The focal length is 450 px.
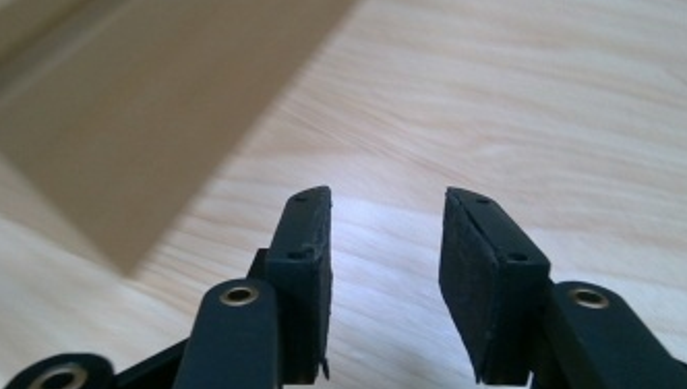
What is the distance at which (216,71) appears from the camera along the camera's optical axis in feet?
0.513

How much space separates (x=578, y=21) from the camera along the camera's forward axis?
0.216m

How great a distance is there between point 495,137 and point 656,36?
10.4cm

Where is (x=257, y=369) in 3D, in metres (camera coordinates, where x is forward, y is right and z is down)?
(0.055, -0.011, 0.022)

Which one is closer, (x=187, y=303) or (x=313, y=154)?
(x=187, y=303)

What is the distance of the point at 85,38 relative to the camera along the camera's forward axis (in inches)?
4.35

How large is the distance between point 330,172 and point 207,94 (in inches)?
2.02

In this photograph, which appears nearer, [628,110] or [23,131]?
[23,131]

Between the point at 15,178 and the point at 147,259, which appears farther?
the point at 147,259

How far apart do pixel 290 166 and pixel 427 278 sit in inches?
2.67

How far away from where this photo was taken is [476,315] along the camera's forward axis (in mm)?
79

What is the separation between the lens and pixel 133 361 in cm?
13.3

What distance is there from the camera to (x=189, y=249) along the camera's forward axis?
156mm

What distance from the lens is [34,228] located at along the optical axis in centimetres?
15.8

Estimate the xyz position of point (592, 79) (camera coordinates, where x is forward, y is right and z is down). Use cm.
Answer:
(19.2, 10.7, -4.9)

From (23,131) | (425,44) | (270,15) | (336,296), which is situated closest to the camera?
(23,131)

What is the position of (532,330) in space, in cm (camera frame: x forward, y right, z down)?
(7.4, 3.2, 2.3)

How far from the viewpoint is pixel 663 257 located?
0.466 feet

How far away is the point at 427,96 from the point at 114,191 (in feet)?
0.413

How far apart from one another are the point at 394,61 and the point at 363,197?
0.256ft

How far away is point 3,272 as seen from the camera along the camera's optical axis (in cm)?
15.5

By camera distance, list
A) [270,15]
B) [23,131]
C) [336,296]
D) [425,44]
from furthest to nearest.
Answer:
[425,44], [270,15], [336,296], [23,131]

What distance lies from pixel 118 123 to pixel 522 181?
0.134 meters
